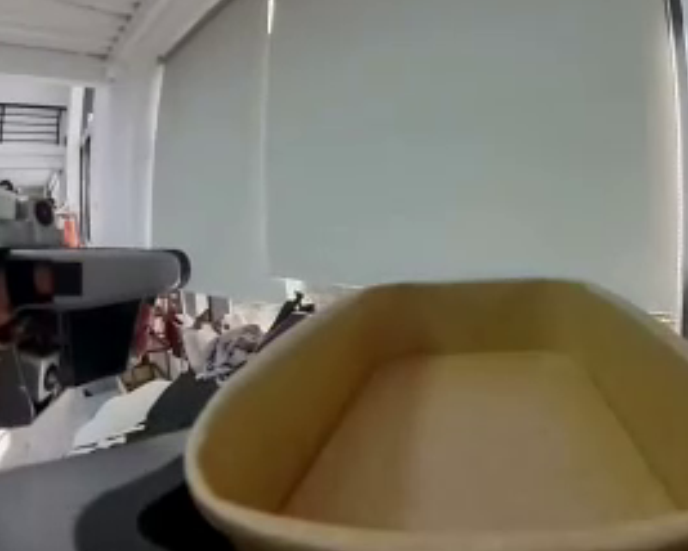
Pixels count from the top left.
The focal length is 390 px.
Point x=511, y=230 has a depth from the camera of 100.0 centimeters.
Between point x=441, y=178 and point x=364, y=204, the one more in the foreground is point x=441, y=178.
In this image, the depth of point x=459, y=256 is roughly 114.0 centimeters.
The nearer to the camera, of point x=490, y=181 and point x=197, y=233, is point x=490, y=181.
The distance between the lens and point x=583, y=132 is 80.8 centimeters.
